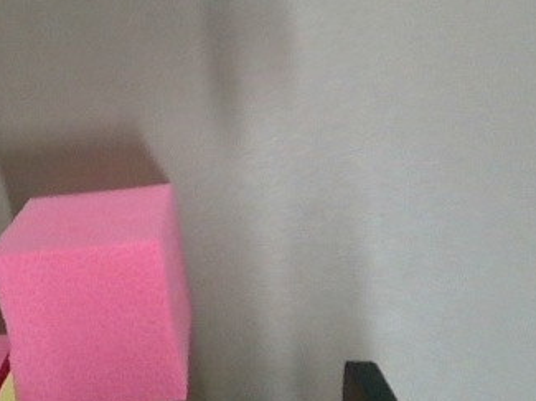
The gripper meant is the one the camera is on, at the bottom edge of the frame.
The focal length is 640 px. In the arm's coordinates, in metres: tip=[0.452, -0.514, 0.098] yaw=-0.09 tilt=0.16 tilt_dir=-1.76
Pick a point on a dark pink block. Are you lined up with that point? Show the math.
Dark pink block: at (86, 268)
Spot straight below the gripper: (166, 312)
Offset right in the image ≈ -0.025 m
Offset up in the image ≈ 0.016 m
Image right, in the arm's axes = (cos(yaw), sin(yaw)) = (cos(-0.09), sin(-0.09)) = (0.996, -0.090)
Image up, in the arm's axes = (-sin(yaw), cos(yaw)) = (0.090, 0.996)
Move = offset right · image right + offset up · image up = -0.025 · (0.996, -0.090) + 0.016 · (0.090, 0.996) = (-0.023, 0.018) m
Target = tip + move = (0.452, -0.514) + (-0.023, 0.018) = (0.429, -0.496) m
Distance to move = √((-0.023)² + 0.018²) = 0.029 m
Lined up (within 0.02 m)? 0.029 ≥ 0.02, so no
